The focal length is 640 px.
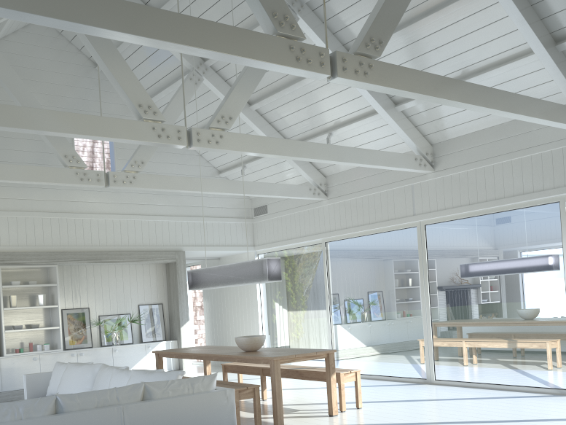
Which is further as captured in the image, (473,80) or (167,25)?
(473,80)

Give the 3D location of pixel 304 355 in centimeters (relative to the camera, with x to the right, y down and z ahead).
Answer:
(24, 157, 697)

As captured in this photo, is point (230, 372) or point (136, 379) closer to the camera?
point (136, 379)

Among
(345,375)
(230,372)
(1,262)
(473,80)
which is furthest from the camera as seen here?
(1,262)

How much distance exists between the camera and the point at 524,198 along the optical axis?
8.31 metres

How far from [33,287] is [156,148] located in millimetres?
3451

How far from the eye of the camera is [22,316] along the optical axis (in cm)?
1051

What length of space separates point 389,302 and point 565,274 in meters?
2.91

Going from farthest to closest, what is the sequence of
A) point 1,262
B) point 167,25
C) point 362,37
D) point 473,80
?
point 1,262 > point 473,80 > point 362,37 > point 167,25

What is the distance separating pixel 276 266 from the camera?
751cm

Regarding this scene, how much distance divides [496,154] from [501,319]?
2.17 metres

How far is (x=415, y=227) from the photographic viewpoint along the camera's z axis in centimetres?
974

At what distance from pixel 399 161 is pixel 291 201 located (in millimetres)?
3390

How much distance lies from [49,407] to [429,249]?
6.25m

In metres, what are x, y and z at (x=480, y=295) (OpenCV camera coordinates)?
(2.69, 1.13, 8.78)

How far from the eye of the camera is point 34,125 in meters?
6.06

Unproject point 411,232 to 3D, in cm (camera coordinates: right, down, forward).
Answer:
(194, 32, 980)

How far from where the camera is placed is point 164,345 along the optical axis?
11532 mm

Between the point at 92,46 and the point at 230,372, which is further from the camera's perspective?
the point at 230,372

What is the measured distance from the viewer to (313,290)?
11.6 metres

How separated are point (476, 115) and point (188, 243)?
5766 millimetres

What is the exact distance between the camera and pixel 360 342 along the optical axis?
415 inches

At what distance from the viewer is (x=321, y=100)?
9.80m
